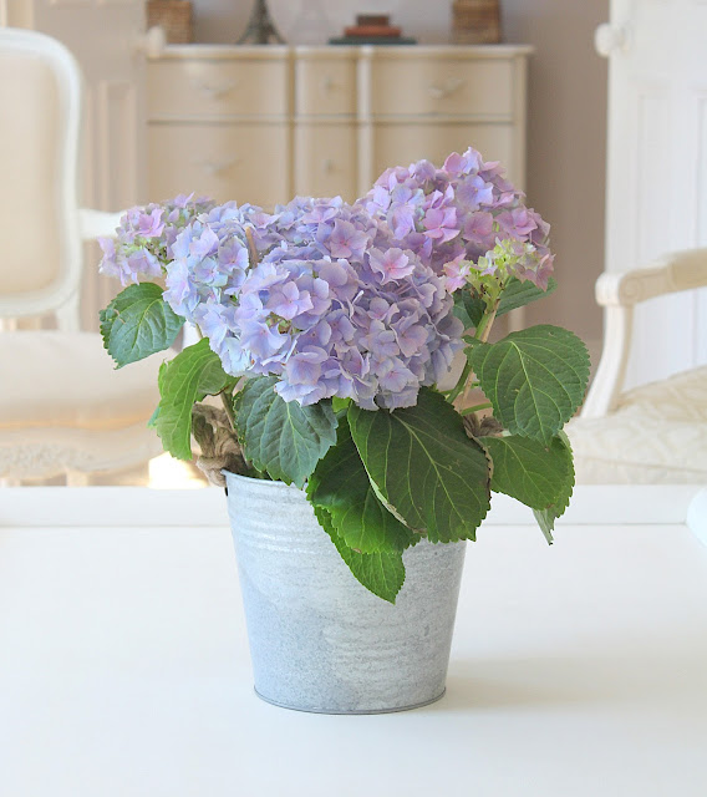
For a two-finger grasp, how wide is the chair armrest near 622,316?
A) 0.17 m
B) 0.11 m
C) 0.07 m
C
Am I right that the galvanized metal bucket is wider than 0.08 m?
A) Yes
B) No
A
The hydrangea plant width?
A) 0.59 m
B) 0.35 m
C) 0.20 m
B
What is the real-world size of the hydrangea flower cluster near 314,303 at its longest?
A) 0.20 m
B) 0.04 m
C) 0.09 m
A
